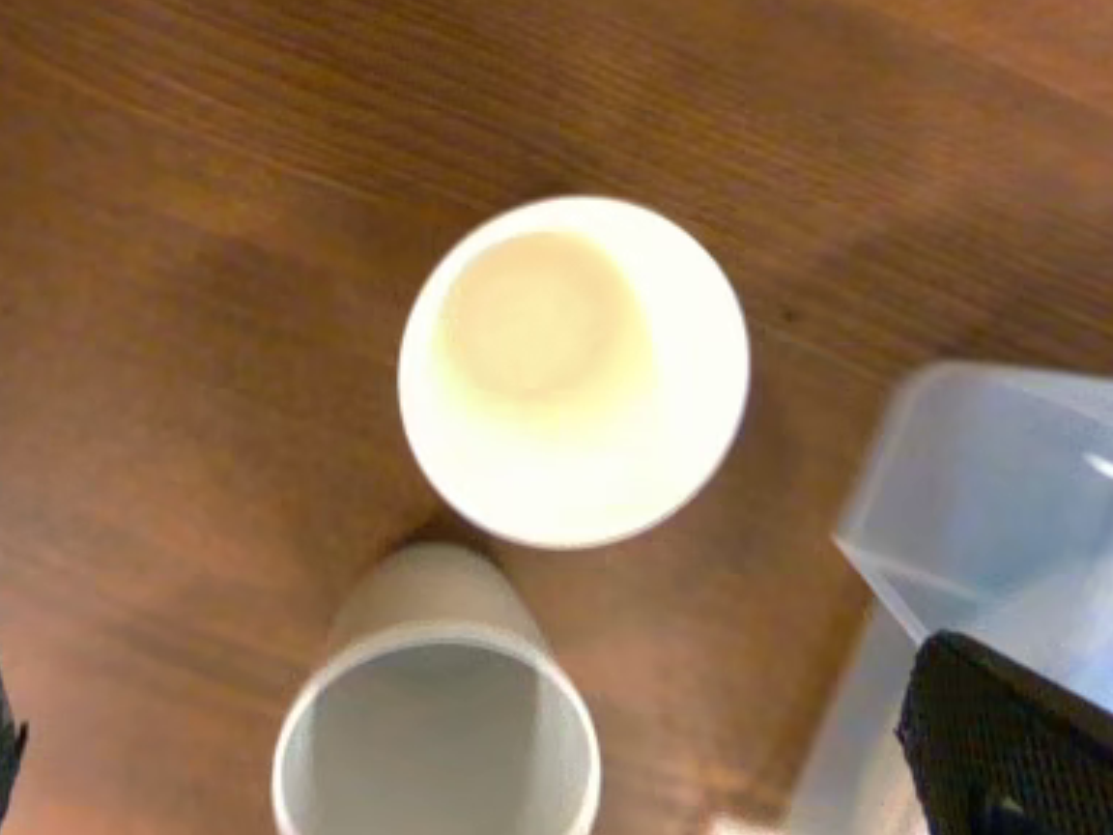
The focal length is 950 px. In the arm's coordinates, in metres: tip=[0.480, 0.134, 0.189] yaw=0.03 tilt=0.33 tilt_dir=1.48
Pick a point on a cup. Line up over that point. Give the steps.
Cup: at (439, 761)
Going straight down, the gripper lands at: (445, 430)
Offset right in the picture ~ -0.001 m
Offset up in the picture ~ -0.106 m
Picture right, in the arm's axes = (cos(yaw), sin(yaw)) = (cos(0.03), sin(0.03)) = (1.000, 0.030)
Picture up, in the arm's axes = (-sin(yaw), cos(yaw)) = (-0.030, 1.000)
Move = offset right * picture right + offset up * picture up = -0.001 * (1.000, 0.030) + (-0.106) * (-0.030, 1.000) = (0.002, -0.106) m
Target = tip + move = (0.480, 0.134) + (0.002, -0.106) = (0.482, 0.028) m
Length of the move = sqrt(0.002**2 + (-0.106)**2) = 0.106 m
Lined up to begin with (within 0.02 m)? 0.106 >= 0.02, so no
